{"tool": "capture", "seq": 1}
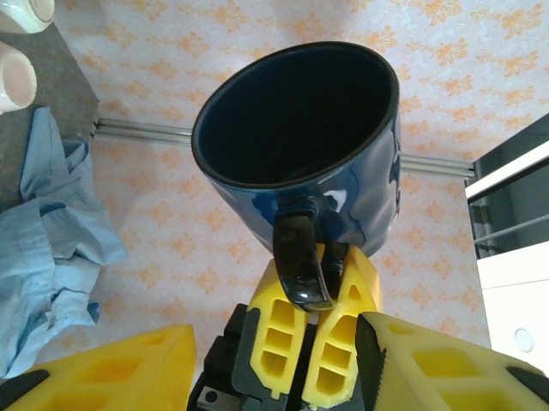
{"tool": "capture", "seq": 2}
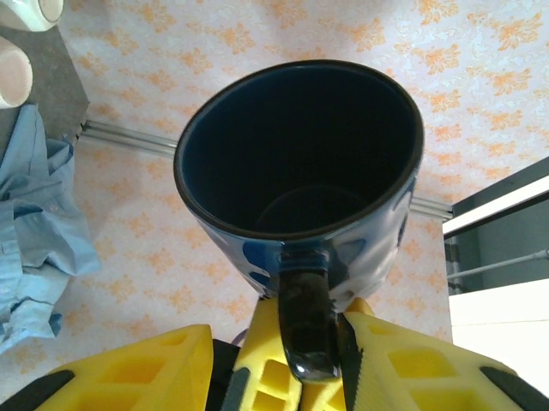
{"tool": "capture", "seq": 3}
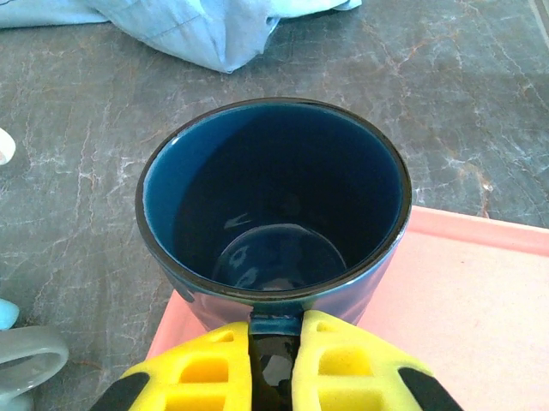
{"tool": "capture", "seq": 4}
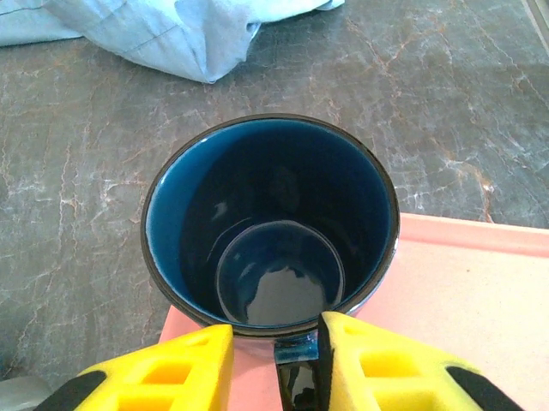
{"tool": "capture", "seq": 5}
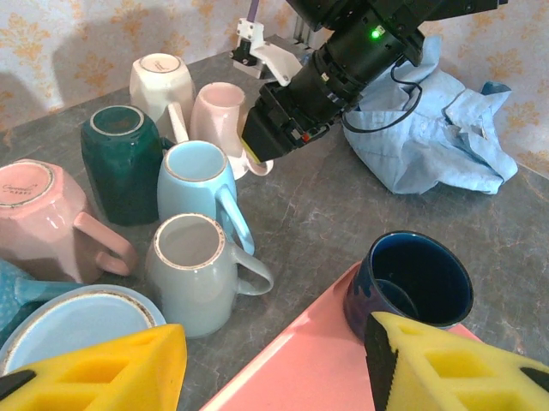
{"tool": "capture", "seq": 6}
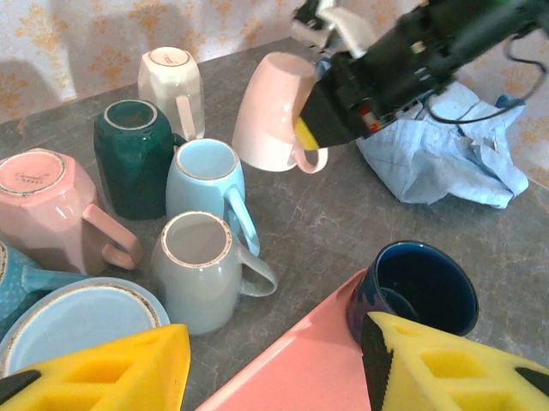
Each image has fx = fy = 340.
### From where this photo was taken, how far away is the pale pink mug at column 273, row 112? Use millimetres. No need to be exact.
About 323mm from the camera.

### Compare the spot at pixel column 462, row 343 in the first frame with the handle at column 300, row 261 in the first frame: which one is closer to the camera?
It looks like the spot at pixel column 462, row 343 in the first frame is nearer.

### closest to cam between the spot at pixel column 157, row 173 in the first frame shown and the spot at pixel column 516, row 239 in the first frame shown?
The spot at pixel column 157, row 173 in the first frame shown is closer.

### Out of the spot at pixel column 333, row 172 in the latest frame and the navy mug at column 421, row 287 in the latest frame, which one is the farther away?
The spot at pixel column 333, row 172 in the latest frame, I'd say.

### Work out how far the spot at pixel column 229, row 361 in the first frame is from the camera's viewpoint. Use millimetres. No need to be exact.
The spot at pixel column 229, row 361 in the first frame sits about 179mm away.

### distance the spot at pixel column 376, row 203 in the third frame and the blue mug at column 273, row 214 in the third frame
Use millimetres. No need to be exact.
Just about 60mm.

